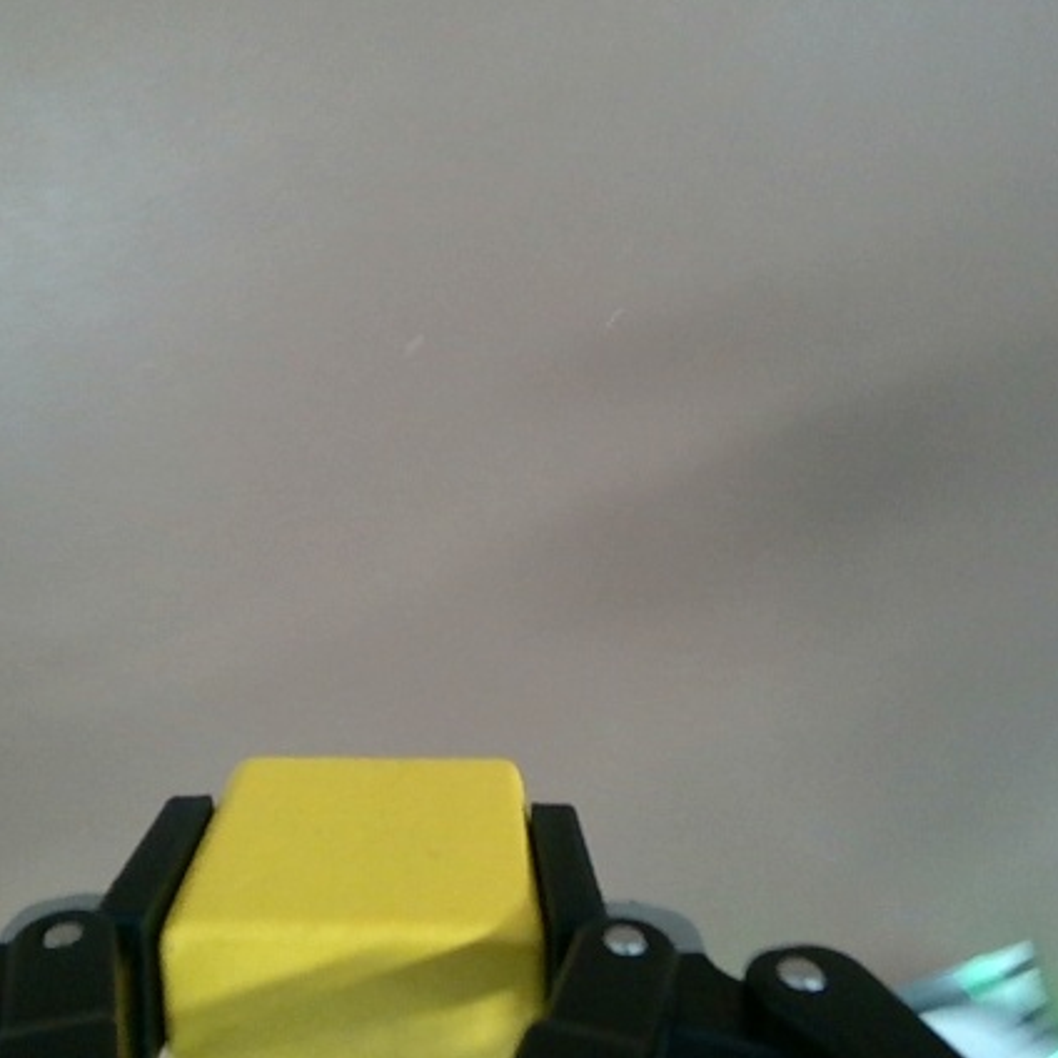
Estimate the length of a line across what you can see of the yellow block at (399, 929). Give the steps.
True size ≈ 4.8 cm
Edges: (165, 929), (540, 929)
Size in pixels = 540 − 165 = 375 px
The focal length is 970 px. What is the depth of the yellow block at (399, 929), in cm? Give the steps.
Depth = focal length × true size ÷ size in pixels = 970 × 4.8 ÷ 375 = 12.4 cm
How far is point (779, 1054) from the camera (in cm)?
10.2
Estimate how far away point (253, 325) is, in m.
0.466
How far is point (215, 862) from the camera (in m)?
0.137
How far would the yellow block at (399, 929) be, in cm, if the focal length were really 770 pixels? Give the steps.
Depth = focal length × true size ÷ size in pixels = 770 × 4.8 ÷ 375 = 9.9 cm
